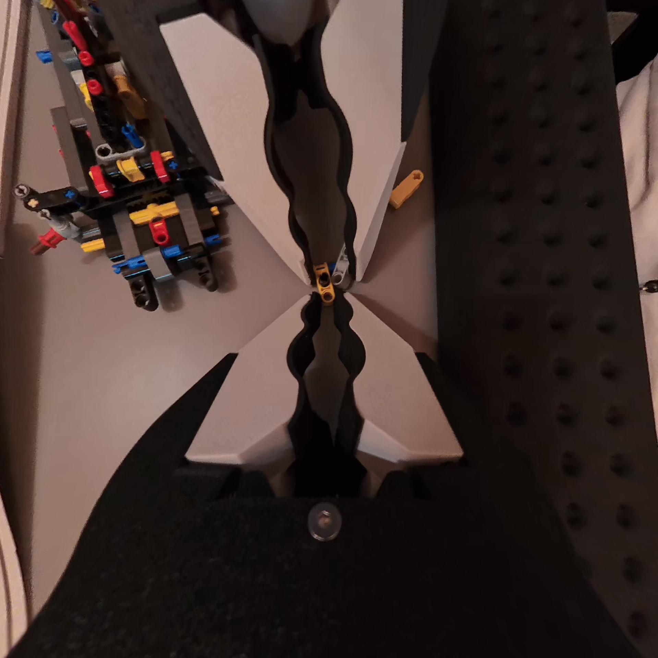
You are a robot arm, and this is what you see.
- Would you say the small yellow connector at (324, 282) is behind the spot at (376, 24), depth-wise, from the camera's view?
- Yes
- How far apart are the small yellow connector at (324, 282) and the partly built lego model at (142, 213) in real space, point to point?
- Approximately 102 millimetres
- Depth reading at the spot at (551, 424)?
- Approximately 126 millimetres
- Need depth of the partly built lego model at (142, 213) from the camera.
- Approximately 146 millimetres
